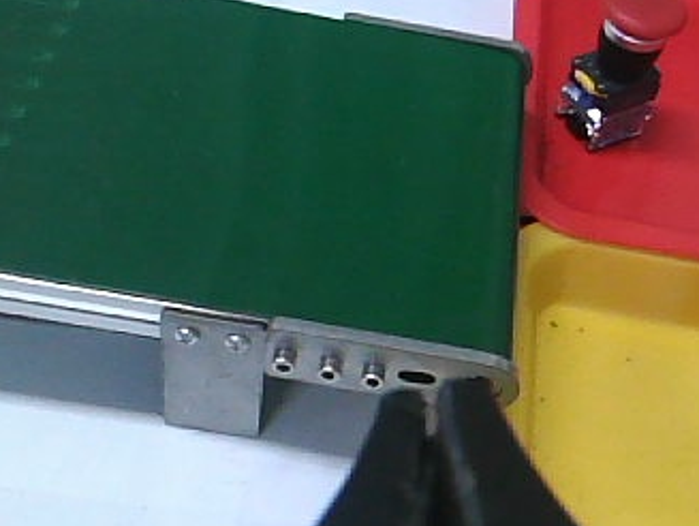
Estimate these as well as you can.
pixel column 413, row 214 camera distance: 36.5cm.
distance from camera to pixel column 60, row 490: 36.9cm.
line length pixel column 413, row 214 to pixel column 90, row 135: 11.5cm.
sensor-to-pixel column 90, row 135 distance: 37.2cm.
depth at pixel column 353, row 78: 40.3cm.
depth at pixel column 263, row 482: 37.7cm.
